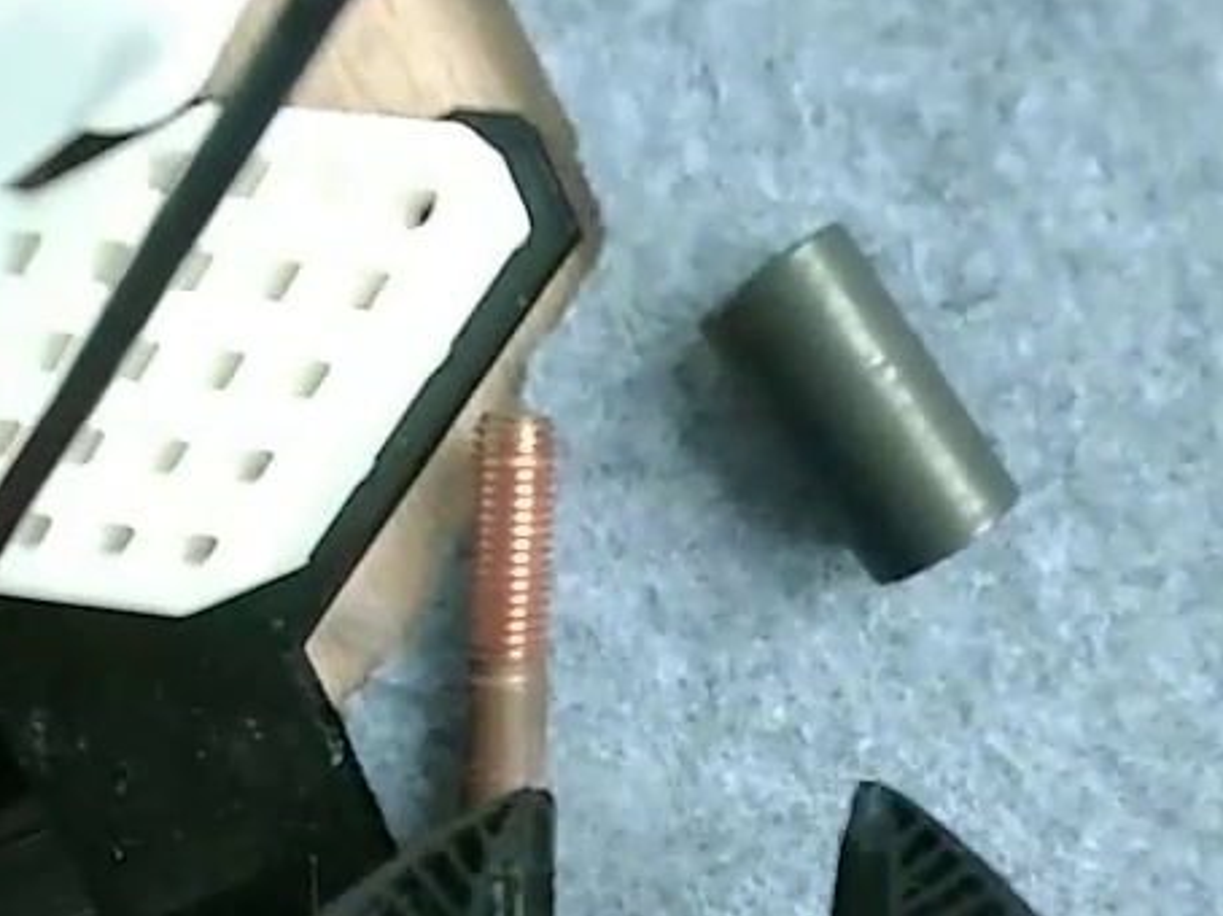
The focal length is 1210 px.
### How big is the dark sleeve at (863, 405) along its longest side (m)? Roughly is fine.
Maybe 0.03 meters.

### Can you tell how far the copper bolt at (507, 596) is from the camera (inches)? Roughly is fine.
Roughly 5 inches from the viewpoint.

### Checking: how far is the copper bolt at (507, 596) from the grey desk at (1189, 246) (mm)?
Approximately 81 millimeters.

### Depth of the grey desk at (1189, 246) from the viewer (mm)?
128 millimeters from the camera.

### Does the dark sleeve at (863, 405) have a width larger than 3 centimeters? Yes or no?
No.

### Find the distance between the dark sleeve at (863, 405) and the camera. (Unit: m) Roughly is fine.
Close to 0.12 meters.

